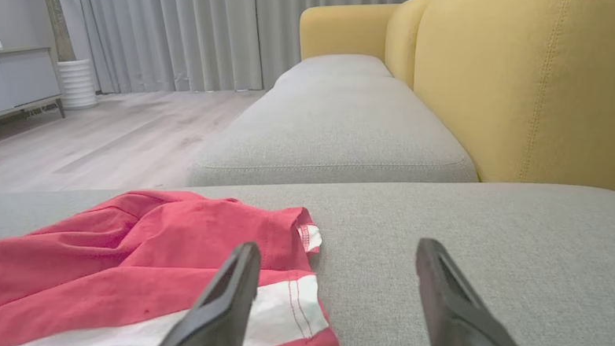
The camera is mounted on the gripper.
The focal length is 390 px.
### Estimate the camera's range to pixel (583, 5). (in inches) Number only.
20.8

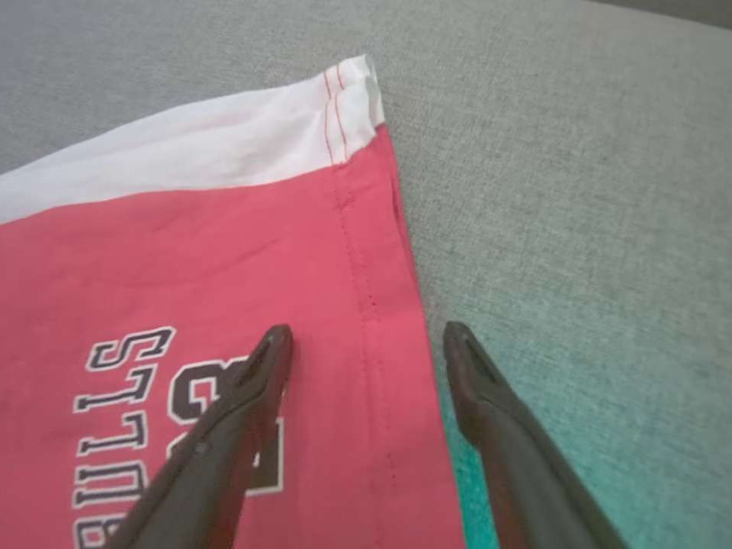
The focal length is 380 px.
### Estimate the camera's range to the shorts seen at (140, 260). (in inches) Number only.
4.7

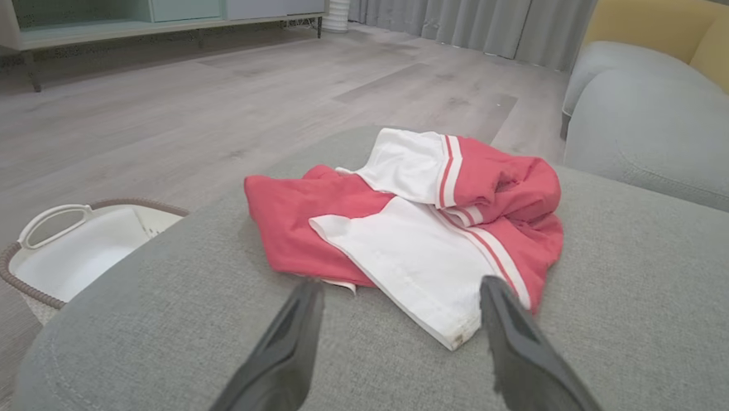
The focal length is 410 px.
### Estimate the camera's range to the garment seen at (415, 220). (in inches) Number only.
12.2

